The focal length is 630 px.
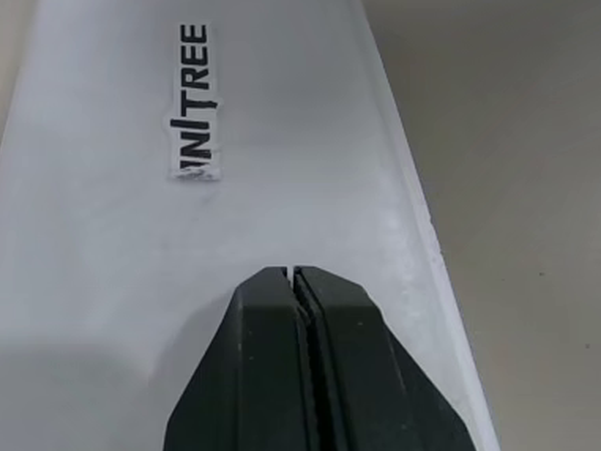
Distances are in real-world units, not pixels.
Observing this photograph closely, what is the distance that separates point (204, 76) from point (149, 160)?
2.5cm

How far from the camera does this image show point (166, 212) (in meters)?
0.11

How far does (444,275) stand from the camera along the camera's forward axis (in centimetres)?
11.5

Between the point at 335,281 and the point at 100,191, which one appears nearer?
the point at 335,281

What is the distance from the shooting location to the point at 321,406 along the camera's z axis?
6.7cm

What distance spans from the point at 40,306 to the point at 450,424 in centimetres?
6.9

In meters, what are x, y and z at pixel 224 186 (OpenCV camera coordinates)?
(-0.014, -0.007, 0.115)

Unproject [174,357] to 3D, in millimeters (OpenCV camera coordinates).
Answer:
(-20, 21, 96)

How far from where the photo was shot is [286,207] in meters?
0.11

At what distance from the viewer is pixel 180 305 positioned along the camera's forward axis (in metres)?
0.10

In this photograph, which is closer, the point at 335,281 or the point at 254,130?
the point at 335,281

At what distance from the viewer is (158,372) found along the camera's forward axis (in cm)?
9.5

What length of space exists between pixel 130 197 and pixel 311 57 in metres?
0.05

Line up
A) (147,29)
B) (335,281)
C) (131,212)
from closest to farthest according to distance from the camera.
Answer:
(335,281)
(131,212)
(147,29)

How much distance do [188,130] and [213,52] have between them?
24mm

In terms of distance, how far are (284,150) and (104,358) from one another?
0.05m

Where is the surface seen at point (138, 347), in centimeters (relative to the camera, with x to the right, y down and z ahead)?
(-2.6, 2.0, 9.7)

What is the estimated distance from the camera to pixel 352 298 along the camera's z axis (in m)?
0.08

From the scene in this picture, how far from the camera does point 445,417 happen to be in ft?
0.23

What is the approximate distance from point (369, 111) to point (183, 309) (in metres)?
0.06

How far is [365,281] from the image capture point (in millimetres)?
107

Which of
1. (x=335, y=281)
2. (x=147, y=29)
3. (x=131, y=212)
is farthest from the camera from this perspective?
(x=147, y=29)
